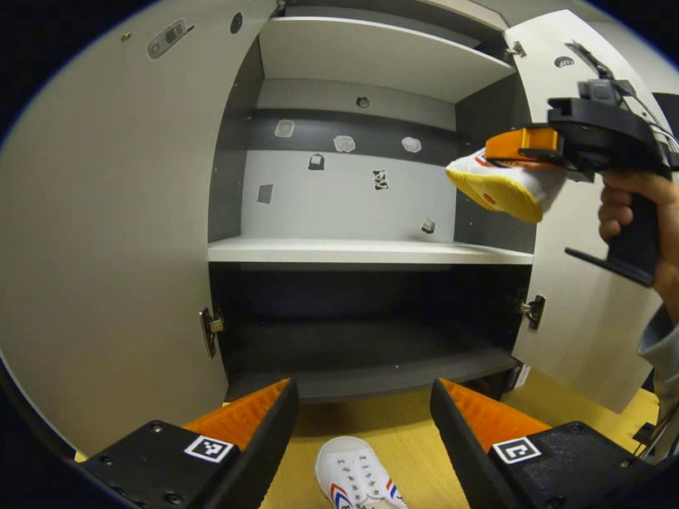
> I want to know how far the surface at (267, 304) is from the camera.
0.522 m
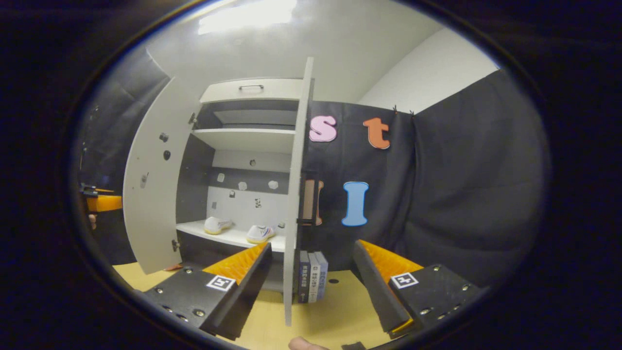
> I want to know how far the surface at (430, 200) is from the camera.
0.741 m
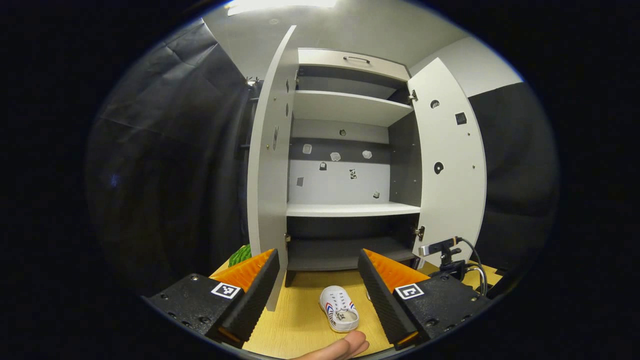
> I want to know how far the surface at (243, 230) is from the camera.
0.932 m
